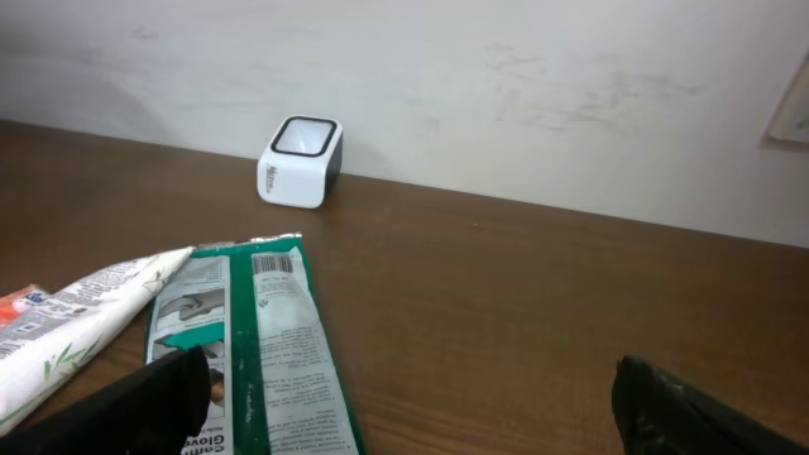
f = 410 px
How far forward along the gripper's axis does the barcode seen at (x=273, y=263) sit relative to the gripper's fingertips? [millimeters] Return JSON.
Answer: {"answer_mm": 277}
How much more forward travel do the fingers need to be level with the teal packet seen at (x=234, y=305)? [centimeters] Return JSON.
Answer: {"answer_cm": 21.2}
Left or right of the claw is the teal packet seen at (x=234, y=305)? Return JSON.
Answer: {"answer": "left"}
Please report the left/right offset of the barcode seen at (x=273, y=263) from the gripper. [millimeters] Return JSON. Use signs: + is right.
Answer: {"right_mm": -126}
